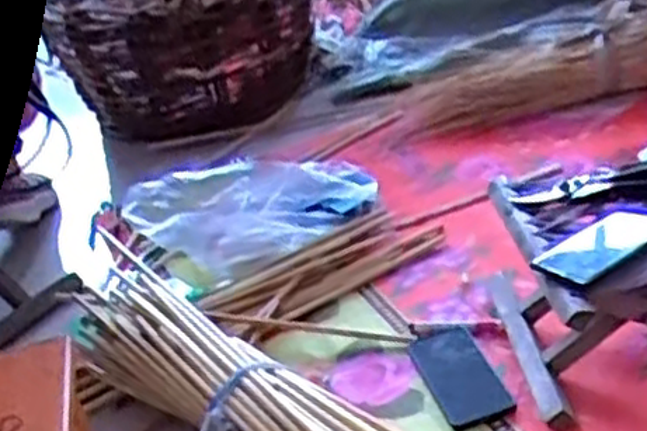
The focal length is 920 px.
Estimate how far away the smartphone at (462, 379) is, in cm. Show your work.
Edges: (432, 330), (487, 422)
Real size across the view ≈ 12.3 cm
Apparent size = √((487 − 432)² + (422 − 330)²) = 107 px
Depth = focal length × real size / apparent size = 920 × 12.3 / 107 = 105.8 cm
